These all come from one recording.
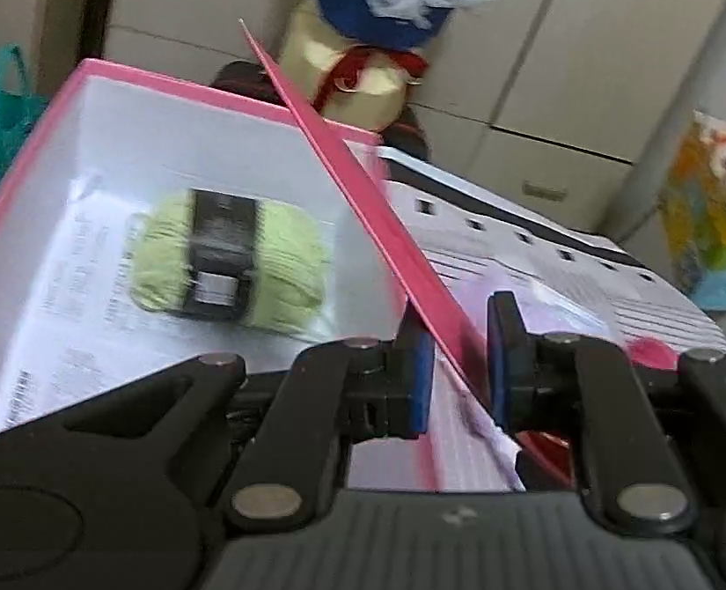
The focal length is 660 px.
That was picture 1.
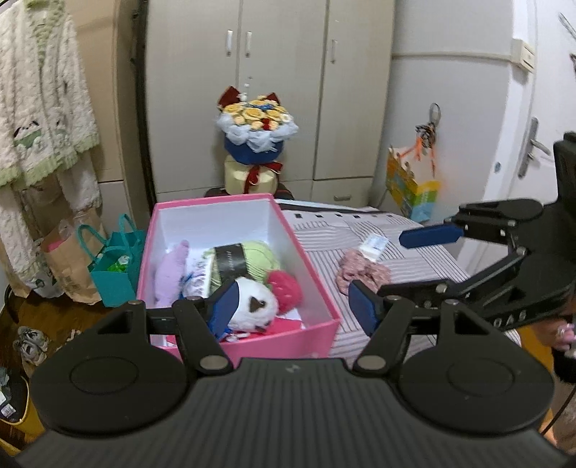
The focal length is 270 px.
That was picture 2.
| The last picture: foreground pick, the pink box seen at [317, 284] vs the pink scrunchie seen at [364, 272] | the pink box |
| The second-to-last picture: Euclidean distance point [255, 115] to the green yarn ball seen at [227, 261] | 11.2 cm |
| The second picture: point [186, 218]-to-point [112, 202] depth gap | 63.9 cm |
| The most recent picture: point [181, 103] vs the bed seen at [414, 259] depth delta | 35.9 cm |
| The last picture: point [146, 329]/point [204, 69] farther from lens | point [204, 69] |
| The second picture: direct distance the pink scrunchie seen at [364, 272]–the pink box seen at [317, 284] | 17.5 cm |
